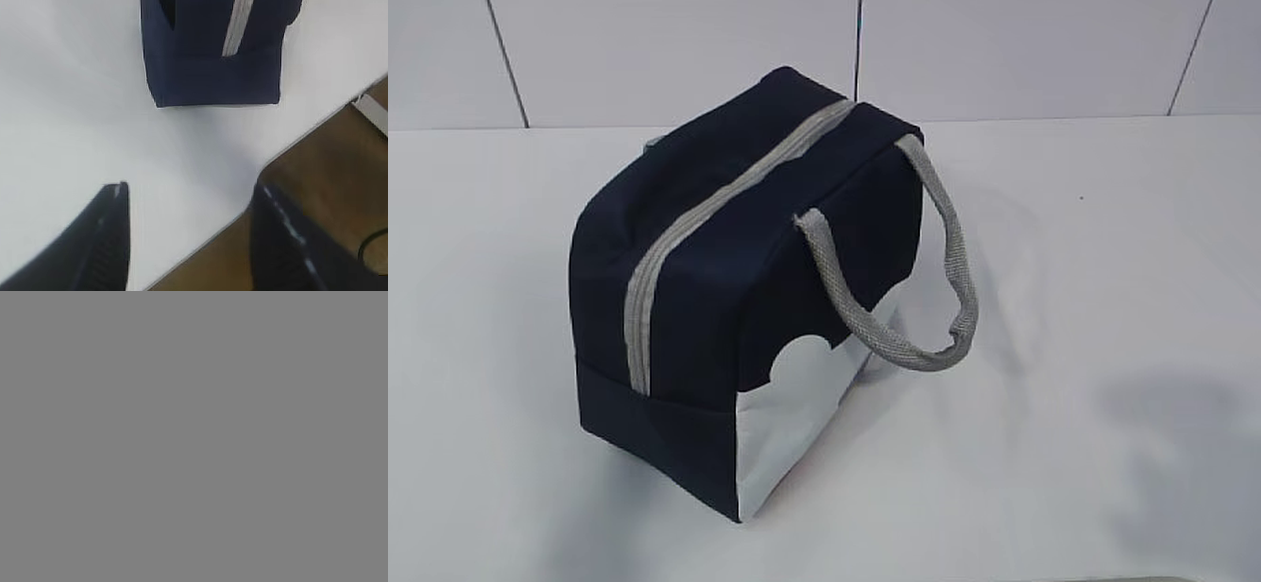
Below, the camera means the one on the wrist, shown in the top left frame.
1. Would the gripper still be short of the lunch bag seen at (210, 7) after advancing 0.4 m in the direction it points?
No
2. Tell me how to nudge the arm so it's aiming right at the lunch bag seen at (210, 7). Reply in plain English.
The move is 0.018 m to the right and 0.006 m up.
